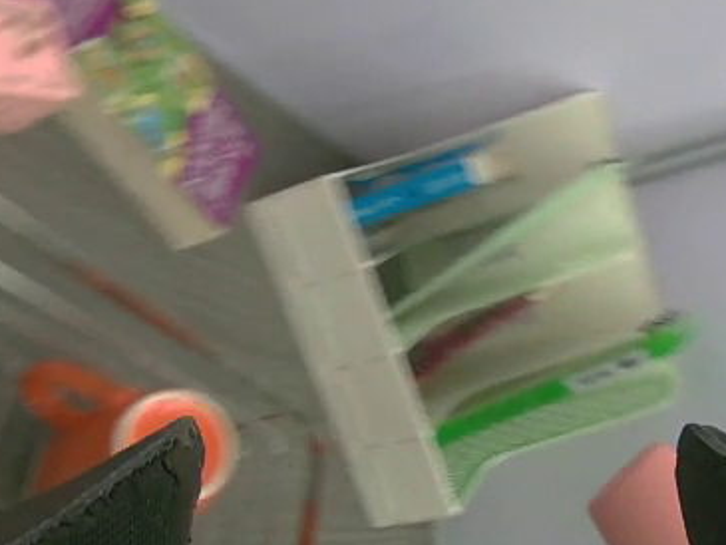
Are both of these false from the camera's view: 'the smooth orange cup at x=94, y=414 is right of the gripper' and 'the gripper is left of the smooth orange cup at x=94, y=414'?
Yes
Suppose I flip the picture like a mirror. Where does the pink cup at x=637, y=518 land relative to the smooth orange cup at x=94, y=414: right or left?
Left
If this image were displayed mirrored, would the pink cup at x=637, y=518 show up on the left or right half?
Left
